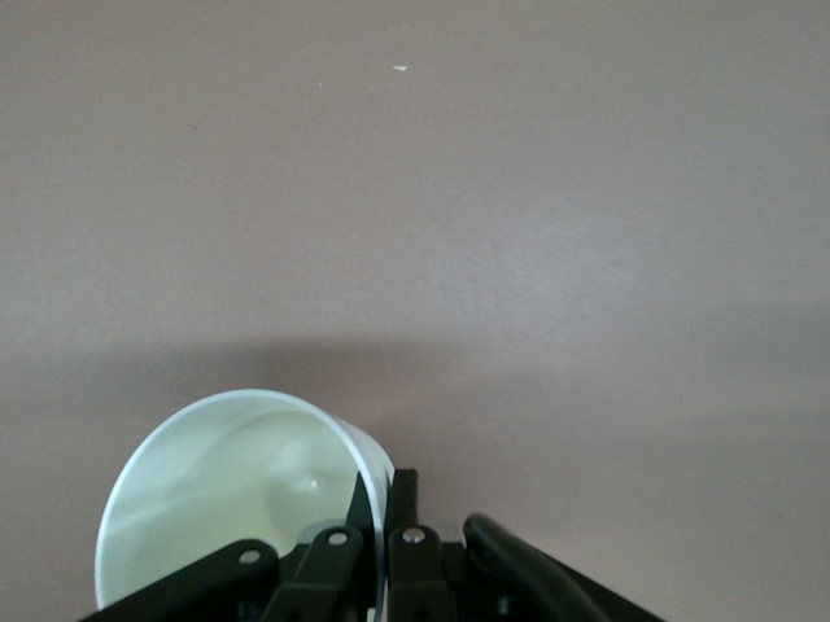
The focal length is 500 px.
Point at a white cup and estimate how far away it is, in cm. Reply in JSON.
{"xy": [252, 463], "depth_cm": 19.5}
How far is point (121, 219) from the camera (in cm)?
24.1
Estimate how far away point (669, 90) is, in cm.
23.9
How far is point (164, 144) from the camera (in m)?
0.241
